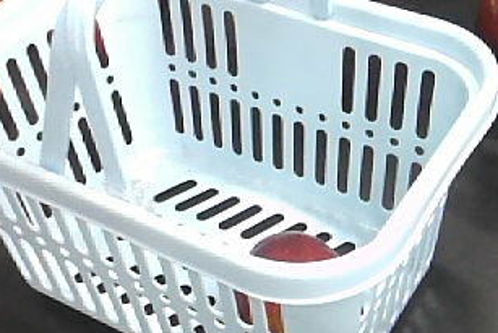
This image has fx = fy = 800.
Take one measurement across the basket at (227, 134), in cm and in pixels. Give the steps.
Real span ≈ 24.1 cm
Endpoints: (52, 296), (372, 2)
Span in pixels = √((372 − 52)² + (296 − 2)²) = 435 px
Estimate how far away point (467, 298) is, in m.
0.48
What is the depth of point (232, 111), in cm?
54.0
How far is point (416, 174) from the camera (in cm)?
48.9
